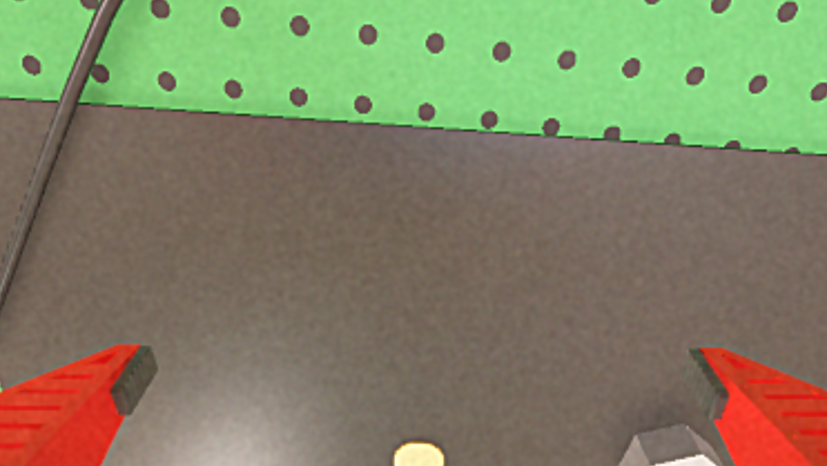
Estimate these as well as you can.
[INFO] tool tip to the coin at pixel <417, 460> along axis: 3 inches
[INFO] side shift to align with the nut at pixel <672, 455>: right: 4 inches
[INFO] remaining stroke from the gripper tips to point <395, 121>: 3 inches
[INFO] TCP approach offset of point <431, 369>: 3 inches
